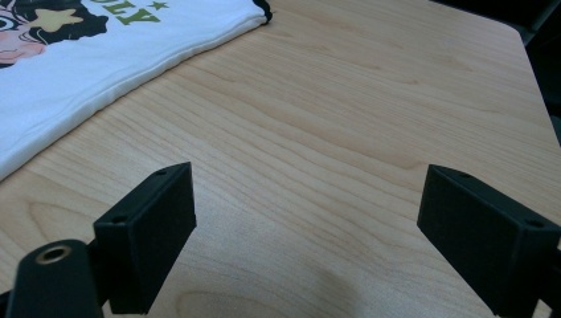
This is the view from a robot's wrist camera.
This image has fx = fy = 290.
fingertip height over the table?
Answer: 29 mm
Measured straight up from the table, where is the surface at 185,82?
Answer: 0 mm
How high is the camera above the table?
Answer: 115 mm
